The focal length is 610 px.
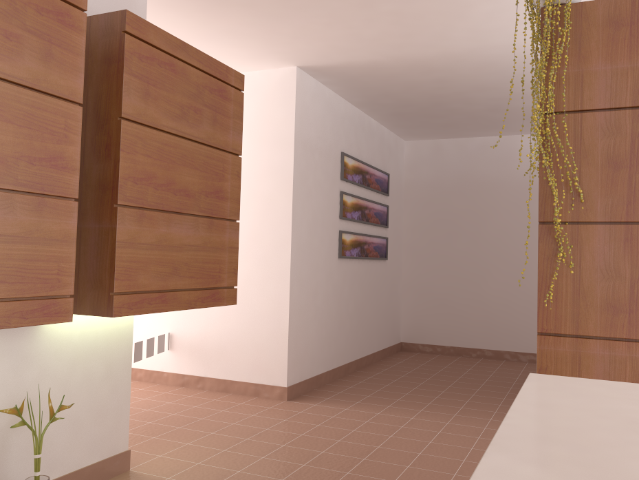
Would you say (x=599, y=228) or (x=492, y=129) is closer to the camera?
(x=599, y=228)

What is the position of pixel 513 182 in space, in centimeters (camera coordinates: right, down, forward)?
(216, -64, 681)

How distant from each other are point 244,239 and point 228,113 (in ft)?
5.83

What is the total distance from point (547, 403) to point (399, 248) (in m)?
6.10

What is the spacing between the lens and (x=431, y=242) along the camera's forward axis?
7.16 m

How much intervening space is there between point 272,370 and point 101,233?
96.9 inches

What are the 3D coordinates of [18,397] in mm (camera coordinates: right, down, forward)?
(-1176, 612, 2378)

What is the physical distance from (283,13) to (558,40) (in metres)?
1.89

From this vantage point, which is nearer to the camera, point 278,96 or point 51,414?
point 51,414

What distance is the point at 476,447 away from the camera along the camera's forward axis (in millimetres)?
3511

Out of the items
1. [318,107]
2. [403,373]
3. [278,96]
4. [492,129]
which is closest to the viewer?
[278,96]

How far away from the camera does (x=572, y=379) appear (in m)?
1.34

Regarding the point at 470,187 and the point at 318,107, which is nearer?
the point at 318,107

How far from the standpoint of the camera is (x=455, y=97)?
17.5ft

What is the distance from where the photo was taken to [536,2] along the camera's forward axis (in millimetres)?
2246

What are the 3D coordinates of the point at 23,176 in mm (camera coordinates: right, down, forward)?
(-951, -203, 1944)

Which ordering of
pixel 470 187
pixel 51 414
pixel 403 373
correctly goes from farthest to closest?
1. pixel 470 187
2. pixel 403 373
3. pixel 51 414

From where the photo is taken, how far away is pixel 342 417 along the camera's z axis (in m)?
4.08

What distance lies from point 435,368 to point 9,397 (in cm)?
449

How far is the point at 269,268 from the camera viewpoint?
15.1 feet

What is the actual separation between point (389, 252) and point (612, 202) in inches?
184

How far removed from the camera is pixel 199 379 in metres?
4.81

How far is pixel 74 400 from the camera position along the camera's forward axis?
2.64m
